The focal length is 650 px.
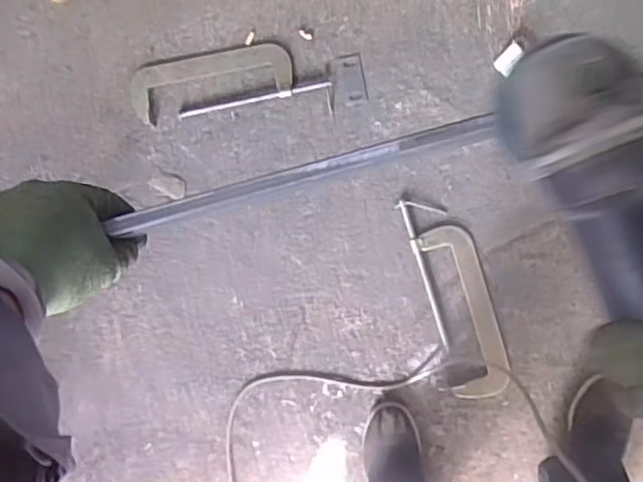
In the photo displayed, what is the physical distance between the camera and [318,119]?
1.293 m

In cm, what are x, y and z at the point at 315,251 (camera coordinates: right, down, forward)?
(-1.1, 2.1, 127.1)

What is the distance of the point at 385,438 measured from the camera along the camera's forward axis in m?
1.184

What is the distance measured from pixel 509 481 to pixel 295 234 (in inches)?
24.31

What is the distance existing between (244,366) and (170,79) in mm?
604

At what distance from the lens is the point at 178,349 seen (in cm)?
130.0

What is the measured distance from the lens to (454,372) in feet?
4.020

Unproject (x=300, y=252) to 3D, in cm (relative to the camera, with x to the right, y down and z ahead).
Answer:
(-4.2, 2.3, 127.6)

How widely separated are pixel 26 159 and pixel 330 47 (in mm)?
697

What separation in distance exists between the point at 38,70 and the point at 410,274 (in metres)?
0.917

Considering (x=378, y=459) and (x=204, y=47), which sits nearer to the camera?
(x=378, y=459)

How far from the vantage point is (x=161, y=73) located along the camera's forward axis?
133.6 centimetres

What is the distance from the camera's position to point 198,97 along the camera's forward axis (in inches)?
52.16

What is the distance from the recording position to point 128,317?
1326 millimetres

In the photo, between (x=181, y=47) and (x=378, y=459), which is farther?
(x=181, y=47)

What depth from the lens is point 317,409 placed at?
125.7 centimetres

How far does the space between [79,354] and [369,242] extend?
24.91 inches

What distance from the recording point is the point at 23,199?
426 millimetres

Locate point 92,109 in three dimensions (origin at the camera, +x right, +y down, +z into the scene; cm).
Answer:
(-48.6, -28.0, 137.4)

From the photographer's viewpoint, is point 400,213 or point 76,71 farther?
point 76,71

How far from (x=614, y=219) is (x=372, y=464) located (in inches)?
38.82
